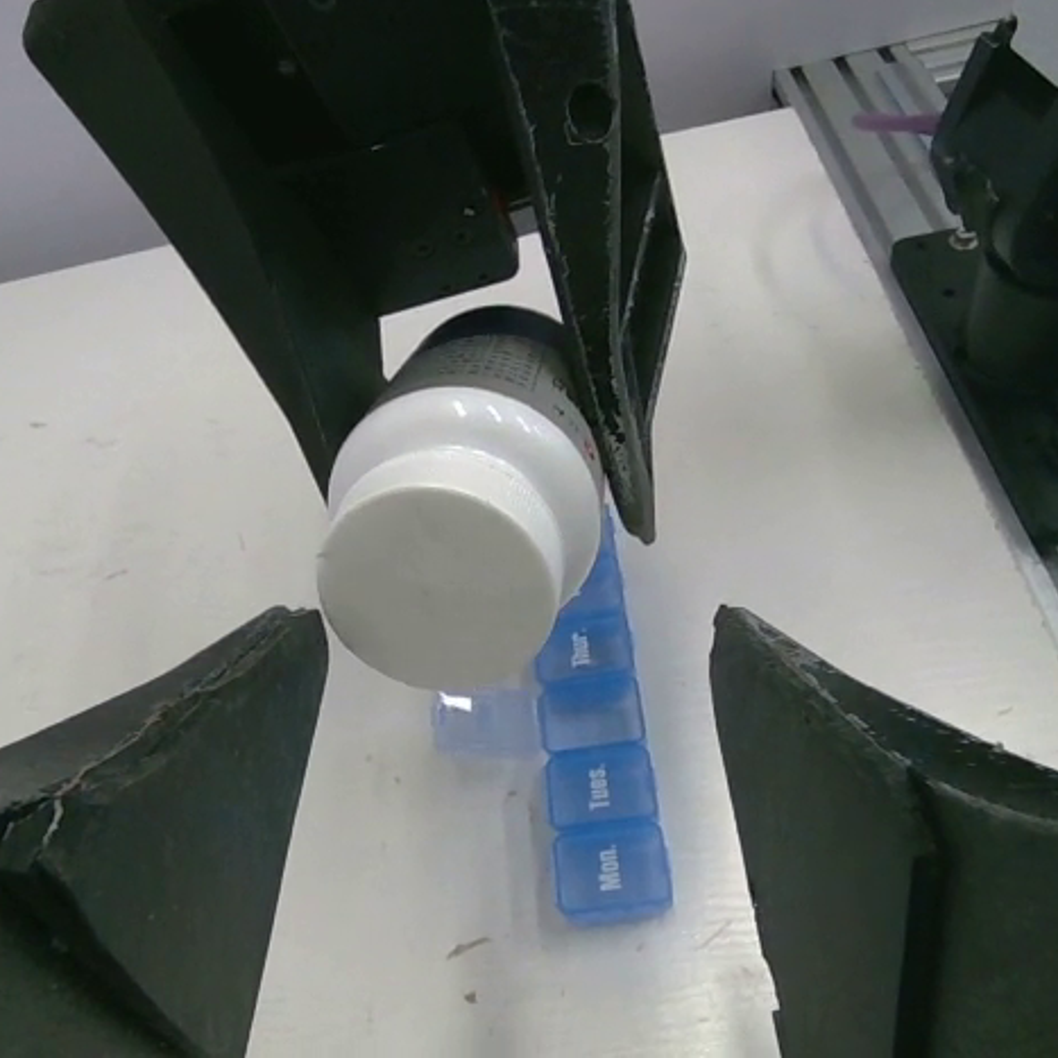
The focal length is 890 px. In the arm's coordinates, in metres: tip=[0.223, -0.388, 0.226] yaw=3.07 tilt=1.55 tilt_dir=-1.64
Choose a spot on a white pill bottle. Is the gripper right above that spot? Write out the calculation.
White pill bottle: at (467, 485)
Spot straight below the gripper: (511, 630)
Offset right in the image ≈ -0.001 m
Offset up in the image ≈ 0.009 m
Image right, in the arm's axes = (cos(yaw), sin(yaw)) = (cos(3.07), sin(3.07)) = (-0.997, 0.072)
Image up, in the arm's axes = (-sin(yaw), cos(yaw)) = (-0.072, -0.997)
Move = offset right × image right + offset up × image up = -0.001 × (-0.997, 0.072) + 0.009 × (-0.072, -0.997) = (0.000, -0.009) m
New position = tip + move = (0.223, -0.388) + (0.000, -0.009) = (0.223, -0.397) m
Length of the move = √(0.000² + (-0.009)²) = 0.009 m
Lined up (within 0.02 m)? 0.009 < 0.02, so yes
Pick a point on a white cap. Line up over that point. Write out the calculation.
White cap: at (442, 560)
Spot straight below the gripper: (511, 630)
Offset right in the image ≈ -0.007 m
Offset up in the image ≈ 0.003 m
Image right, in the arm's axes = (cos(yaw), sin(yaw)) = (cos(3.07), sin(3.07)) = (-0.997, 0.072)
Image up, in the arm's axes = (-sin(yaw), cos(yaw)) = (-0.072, -0.997)
Move = offset right × image right + offset up × image up = -0.007 × (-0.997, 0.072) + 0.003 × (-0.072, -0.997) = (0.007, -0.003) m
New position = tip + move = (0.223, -0.388) + (0.007, -0.003) = (0.230, -0.391) m
Length of the move = √(0.007² + (-0.003)²) = 0.008 m
Lined up before moving (within 0.02 m)? 0.008 < 0.02, so yes
